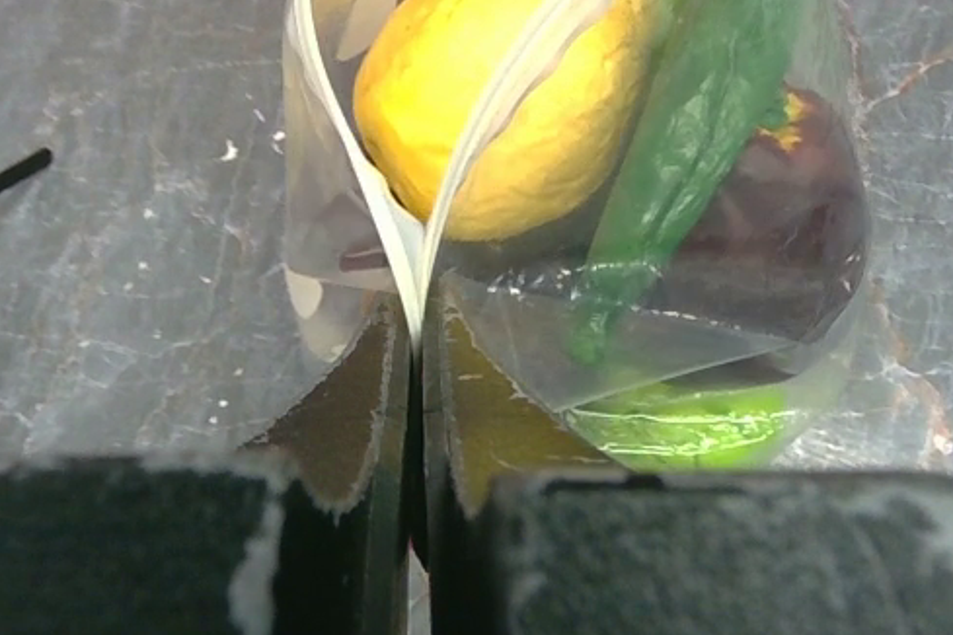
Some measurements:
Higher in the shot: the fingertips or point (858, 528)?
The fingertips.
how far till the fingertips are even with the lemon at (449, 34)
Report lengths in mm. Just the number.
71
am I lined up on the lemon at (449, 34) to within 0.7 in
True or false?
True.
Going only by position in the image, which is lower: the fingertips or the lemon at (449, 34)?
The fingertips.
